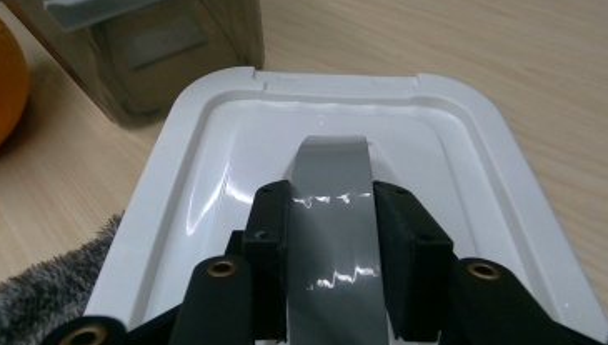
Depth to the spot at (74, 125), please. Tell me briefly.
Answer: 273 mm.
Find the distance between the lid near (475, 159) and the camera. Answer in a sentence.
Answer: The lid near (475, 159) sits about 185 mm away.
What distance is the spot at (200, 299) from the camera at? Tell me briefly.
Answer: 60 mm.
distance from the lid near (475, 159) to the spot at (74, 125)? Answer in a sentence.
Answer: The distance is about 279 mm.
